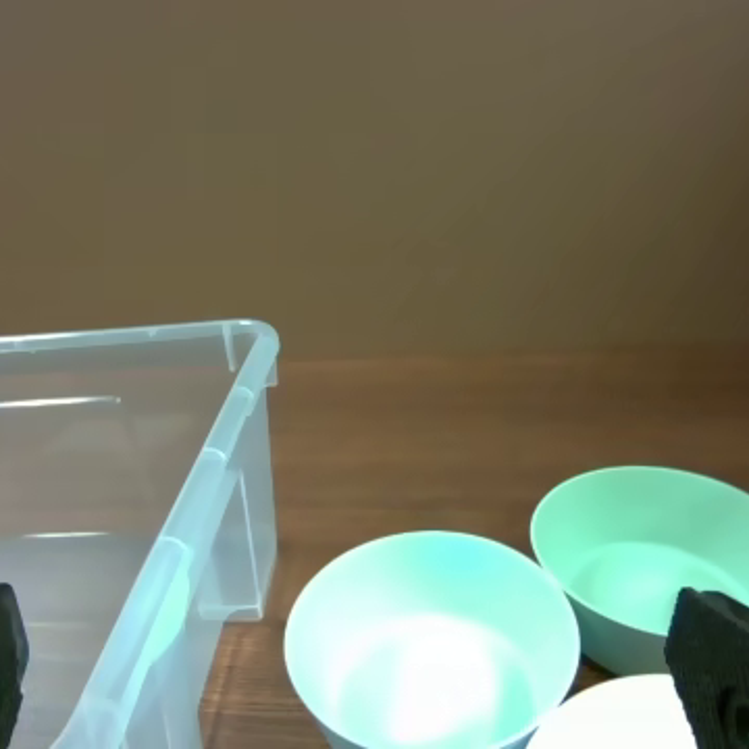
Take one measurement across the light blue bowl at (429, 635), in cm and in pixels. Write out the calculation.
Actual size: about 11.8 cm
Edge pixels: (283, 639), (577, 639)
Size in the image = 577 - 283 = 294 px
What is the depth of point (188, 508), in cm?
22.8
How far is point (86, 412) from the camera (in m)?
0.383
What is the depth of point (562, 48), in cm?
51.2
